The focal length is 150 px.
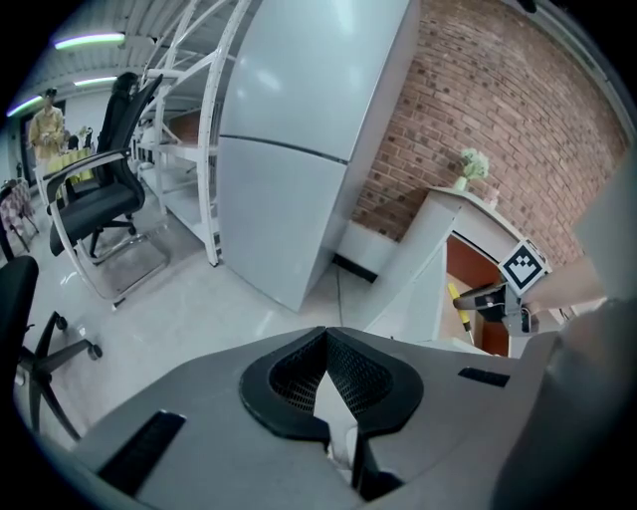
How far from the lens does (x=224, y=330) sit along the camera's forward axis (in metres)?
0.548

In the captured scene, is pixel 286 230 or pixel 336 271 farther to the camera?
pixel 336 271

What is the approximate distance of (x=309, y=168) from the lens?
13.91 inches

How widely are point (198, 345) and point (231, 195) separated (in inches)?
24.41

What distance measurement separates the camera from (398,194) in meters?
0.799

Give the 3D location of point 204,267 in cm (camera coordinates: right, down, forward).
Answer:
(-68.4, 8.2, 75.0)

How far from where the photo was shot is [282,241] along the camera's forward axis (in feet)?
1.659

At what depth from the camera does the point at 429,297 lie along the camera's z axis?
0.987 feet

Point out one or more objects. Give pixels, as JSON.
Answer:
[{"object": "yellow screwdriver", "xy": [464, 316]}]

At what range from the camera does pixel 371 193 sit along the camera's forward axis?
0.864 m

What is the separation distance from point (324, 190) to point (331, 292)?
0.670 metres

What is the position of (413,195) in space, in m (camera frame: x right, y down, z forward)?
(0.529, -0.334, 0.763)

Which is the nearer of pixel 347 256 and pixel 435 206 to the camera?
pixel 435 206

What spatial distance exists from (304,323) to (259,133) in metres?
0.778

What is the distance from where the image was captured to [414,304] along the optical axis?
0.362m

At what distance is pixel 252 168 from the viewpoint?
1.365 feet

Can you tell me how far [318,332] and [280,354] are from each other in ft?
0.109

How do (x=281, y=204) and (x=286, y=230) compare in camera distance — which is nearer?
(x=281, y=204)
